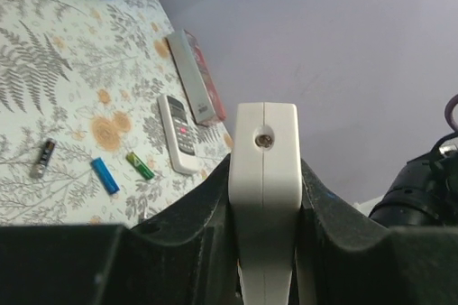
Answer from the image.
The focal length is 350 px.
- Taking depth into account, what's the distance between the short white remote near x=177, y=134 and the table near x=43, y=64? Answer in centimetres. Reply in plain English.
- distance from the short white remote near x=177, y=134 to the table near x=43, y=64 is roughly 21.1cm
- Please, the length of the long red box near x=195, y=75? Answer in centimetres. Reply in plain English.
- Measured along its longest side, the long red box near x=195, y=75 is about 19.7cm.
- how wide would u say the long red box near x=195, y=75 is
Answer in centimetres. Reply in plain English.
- The real-world width of the long red box near x=195, y=75 is close to 6.0cm.
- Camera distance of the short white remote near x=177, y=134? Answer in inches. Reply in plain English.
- The distance from the camera to the short white remote near x=177, y=134 is 21.5in.
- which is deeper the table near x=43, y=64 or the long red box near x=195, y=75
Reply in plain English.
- For the table near x=43, y=64 versus the long red box near x=195, y=75, the deeper object is the long red box.
